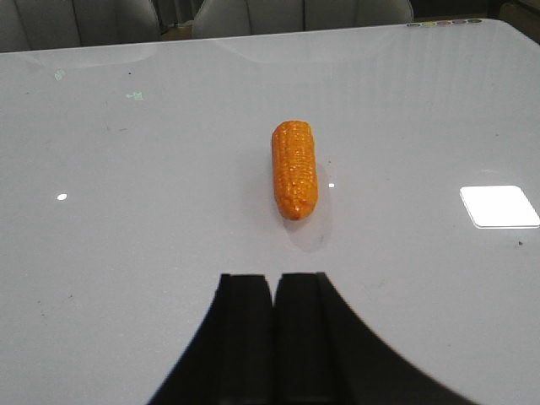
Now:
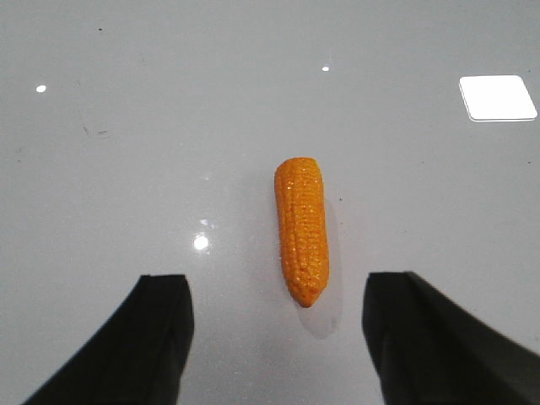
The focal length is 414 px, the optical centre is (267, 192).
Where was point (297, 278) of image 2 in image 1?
[288, 193]
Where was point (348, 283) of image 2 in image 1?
[337, 214]
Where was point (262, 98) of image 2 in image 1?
[264, 107]
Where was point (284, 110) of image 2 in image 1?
[283, 113]
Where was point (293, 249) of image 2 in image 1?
[285, 172]
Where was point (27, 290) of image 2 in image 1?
[37, 224]
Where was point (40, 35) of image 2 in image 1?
[79, 78]
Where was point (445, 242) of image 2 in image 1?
[427, 186]
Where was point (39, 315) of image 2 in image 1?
[44, 240]
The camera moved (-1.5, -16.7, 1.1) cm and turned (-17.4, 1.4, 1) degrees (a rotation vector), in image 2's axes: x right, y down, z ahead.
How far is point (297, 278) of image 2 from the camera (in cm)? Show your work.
Match in image 1: (288, 193)
Lens distortion: small
Corrected for the turn = (288, 193) rotated by (17.4, -1.4, -1) degrees = (277, 63)
Shift in y = 63 - 278 = -215 px
Pixels from centre = 63 - 192 = -129 px
Depth = (focal length * move down - pixels from centre * move ahead) / shift = (414 * (-16.7) - (-129) * 1.1) / (-215) = (-6913.8 - (-141.9)) / (-215) = -6771.9 / (-215) = 31.5 cm
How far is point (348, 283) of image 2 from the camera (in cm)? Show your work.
Match in image 1: (337, 214)
Lens distortion: small
Corrected for the turn = (337, 214) rotated by (17.4, -1.4, -1) degrees = (328, 85)
Shift in y = 85 - 283 = -198 px
Pixels from centre = 85 - 192 = -107 px
Depth = (focal length * move down - pixels from centre * move ahead) / shift = (414 * (-16.7) - (-107) * 1.1) / (-198) = (-6913.8 - (-117.7)) / (-198) = -6796.1 / (-198) = 34.3 cm
